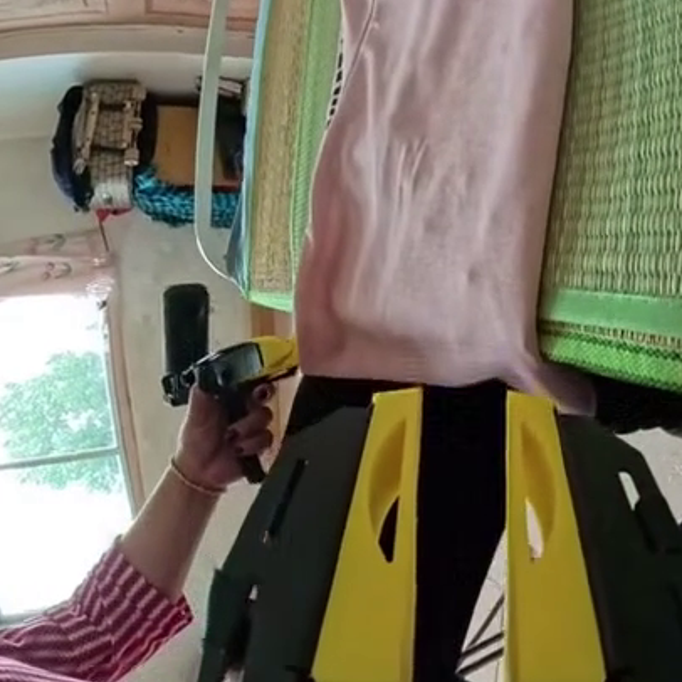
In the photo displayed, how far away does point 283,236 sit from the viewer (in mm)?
670

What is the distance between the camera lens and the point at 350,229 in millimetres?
403

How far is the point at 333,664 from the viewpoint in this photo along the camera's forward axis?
5.8cm

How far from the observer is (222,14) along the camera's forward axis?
2.972 ft

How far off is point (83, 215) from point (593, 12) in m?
3.072

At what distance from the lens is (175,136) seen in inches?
87.66

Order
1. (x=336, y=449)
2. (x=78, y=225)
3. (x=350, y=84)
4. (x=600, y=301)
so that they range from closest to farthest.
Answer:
(x=336, y=449)
(x=600, y=301)
(x=350, y=84)
(x=78, y=225)

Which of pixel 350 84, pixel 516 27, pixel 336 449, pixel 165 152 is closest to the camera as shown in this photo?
pixel 336 449

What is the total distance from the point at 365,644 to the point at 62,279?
10.180ft

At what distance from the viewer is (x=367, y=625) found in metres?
0.062

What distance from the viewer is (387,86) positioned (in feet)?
1.175

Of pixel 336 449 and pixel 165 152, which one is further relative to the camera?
pixel 165 152

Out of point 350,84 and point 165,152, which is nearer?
point 350,84

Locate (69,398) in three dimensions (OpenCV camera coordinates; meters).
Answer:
(-1.850, 0.325, 2.976)

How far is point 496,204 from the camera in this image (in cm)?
22.9

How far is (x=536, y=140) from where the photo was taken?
0.670ft

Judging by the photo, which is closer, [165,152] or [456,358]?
[456,358]

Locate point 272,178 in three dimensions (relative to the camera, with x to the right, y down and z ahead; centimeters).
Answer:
(-11.5, -25.7, 74.4)

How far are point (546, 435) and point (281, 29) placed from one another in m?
0.872

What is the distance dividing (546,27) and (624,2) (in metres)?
0.051

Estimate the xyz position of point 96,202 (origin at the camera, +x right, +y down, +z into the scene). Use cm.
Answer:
(-121.9, -69.1, 219.1)

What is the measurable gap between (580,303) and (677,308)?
0.048 meters

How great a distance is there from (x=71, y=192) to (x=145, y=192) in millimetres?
396
